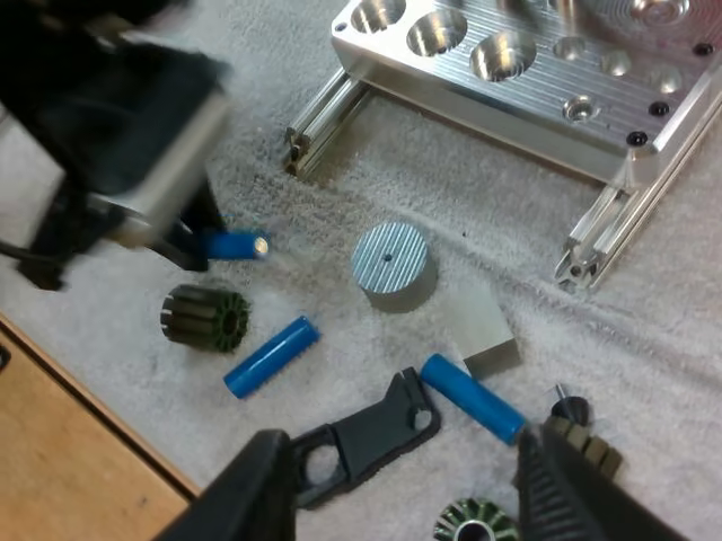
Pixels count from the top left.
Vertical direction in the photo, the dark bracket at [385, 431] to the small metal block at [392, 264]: up.
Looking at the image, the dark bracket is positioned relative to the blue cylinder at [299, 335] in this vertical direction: down.
